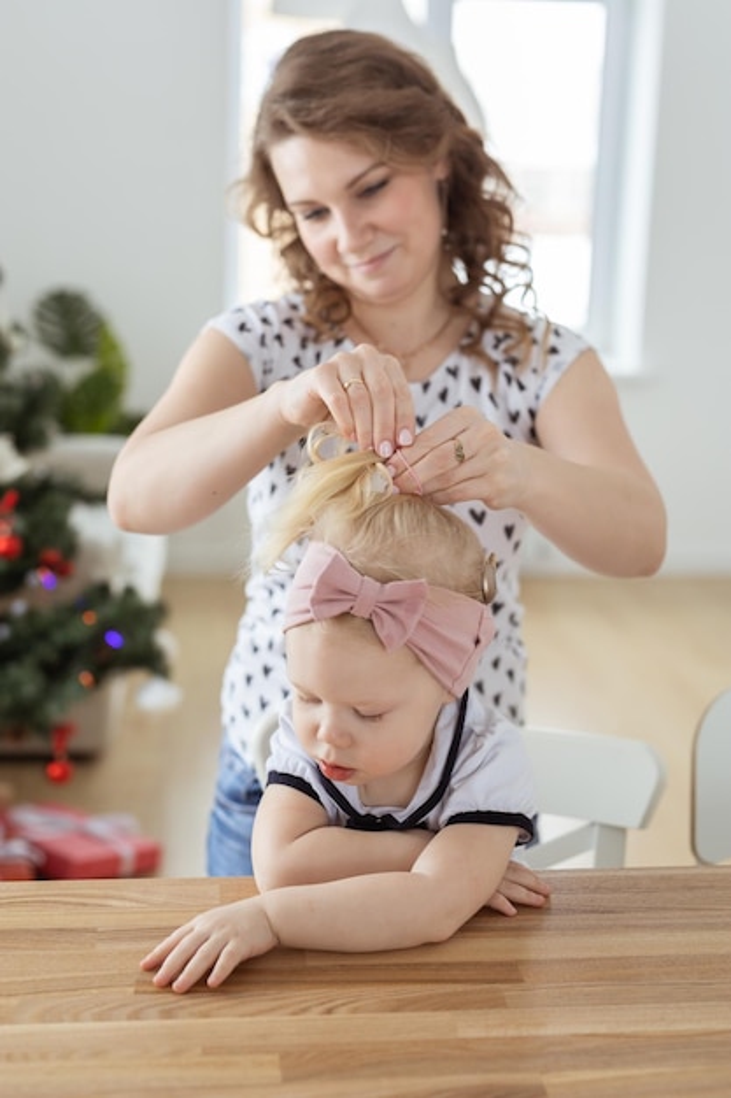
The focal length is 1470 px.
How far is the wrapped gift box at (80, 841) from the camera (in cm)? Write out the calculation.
Opposite edges: (0, 844), (158, 844)
Actual span: about 33.8 cm
Apparent span = 158 - 0 = 158 px
Distance = focal length * actual span / apparent span = 1470 * 33.8 / 158 = 314.5 cm
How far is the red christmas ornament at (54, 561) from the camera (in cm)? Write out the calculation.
Opposite edges: (40, 553), (71, 571)
Actual span: about 8.4 cm
Apparent span = sqrt((71 - 40)^2 + (571 - 553)^2) = 36 px
Distance = focal length * actual span / apparent span = 1470 * 8.4 / 36 = 343.0 cm
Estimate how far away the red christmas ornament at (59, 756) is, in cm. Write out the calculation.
Opposite edges: (59, 723), (58, 783)
Actual span: about 14.4 cm
Apparent span = sqrt((59 - 58)^2 + (783 - 723)^2) = 60 px
Distance = focal length * actual span / apparent span = 1470 * 14.4 / 60 = 352.8 cm
